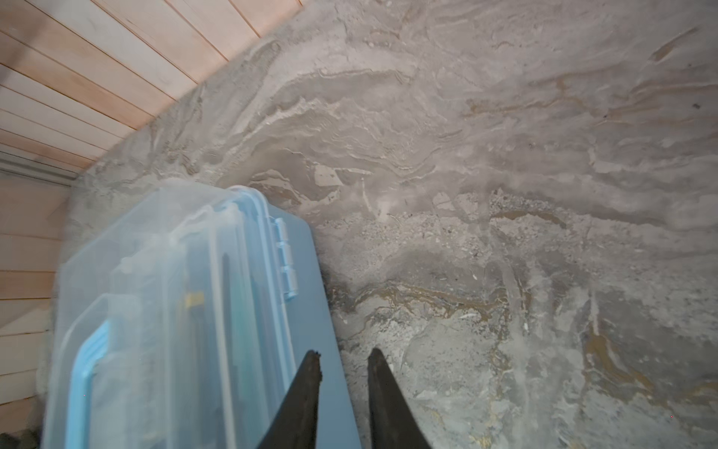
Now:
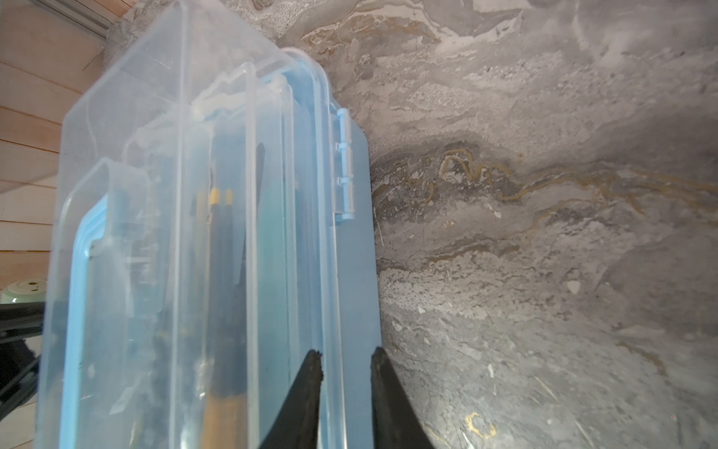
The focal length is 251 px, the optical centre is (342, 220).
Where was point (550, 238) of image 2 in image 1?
[374, 335]
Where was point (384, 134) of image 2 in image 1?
hidden
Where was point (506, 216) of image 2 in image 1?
[350, 322]
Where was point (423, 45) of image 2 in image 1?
[292, 205]
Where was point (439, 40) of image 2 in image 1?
[300, 203]
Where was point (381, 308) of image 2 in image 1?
hidden
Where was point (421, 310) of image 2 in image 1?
hidden
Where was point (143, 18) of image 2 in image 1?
[104, 174]
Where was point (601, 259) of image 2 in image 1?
[400, 346]
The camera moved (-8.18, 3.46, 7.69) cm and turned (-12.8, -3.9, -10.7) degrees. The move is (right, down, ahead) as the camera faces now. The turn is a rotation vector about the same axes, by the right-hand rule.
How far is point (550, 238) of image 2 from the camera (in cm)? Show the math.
Same point in image 1: (374, 335)
Lens distortion: small
With the camera's turn undone = (374, 335) rotated by (12.8, 3.9, 10.7) degrees = (373, 278)
Disparity in x = 373 − 550 = -177 px
Pixels from centre = 373 − 342 = 31 px
Depth = (focal length × move right − pixels from centre × move ahead) ÷ disparity = (251 × (-8.18) − 31 × 7.69) ÷ (-177) = (-2053.18 − 238.39) ÷ (-177) = -2291.57 ÷ (-177) = 12.9 cm
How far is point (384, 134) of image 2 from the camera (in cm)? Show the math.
Same point in image 1: hidden, so can't triangulate
Depth by eye ≈ 18.2 cm
